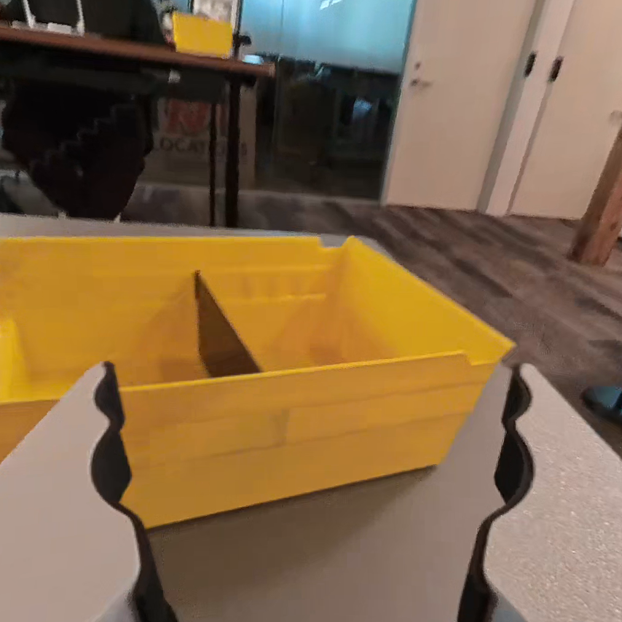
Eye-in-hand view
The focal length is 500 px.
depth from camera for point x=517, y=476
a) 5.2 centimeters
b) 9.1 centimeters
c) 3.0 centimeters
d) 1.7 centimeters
b
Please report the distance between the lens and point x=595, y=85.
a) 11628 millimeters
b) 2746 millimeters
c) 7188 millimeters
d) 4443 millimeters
d
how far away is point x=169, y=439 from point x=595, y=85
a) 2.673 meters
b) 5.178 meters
b
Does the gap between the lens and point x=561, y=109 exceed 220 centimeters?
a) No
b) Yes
b
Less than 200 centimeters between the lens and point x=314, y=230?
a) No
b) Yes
a
